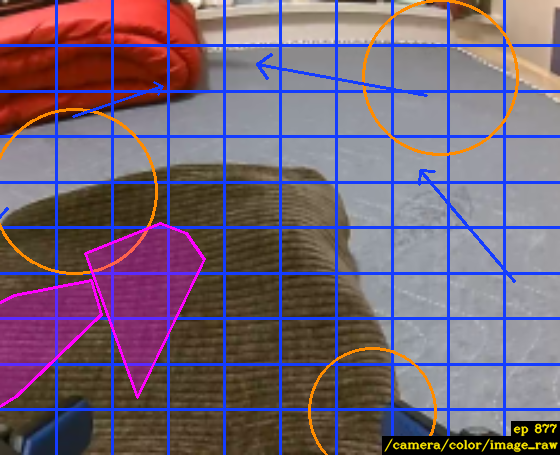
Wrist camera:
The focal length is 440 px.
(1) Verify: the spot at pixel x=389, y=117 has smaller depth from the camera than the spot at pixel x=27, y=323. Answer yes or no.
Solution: no
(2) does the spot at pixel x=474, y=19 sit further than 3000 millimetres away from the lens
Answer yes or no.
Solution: no
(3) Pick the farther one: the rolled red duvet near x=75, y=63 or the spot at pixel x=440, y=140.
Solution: the rolled red duvet near x=75, y=63
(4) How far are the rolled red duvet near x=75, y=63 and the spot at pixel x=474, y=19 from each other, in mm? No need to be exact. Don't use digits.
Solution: one thousand two hundred seventy-six millimetres
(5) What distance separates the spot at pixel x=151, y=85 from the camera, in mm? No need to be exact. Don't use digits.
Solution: nine hundred six millimetres
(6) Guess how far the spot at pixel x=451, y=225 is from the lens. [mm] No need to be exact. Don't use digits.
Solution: four hundred fifty-two millimetres
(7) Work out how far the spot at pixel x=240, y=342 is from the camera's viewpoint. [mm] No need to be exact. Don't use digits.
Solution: two hundred forty-seven millimetres
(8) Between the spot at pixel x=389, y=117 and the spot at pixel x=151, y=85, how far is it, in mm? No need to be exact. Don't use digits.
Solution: four hundred ninety-eight millimetres
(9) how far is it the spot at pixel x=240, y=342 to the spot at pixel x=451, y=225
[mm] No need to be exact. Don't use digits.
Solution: two hundred ninety-eight millimetres
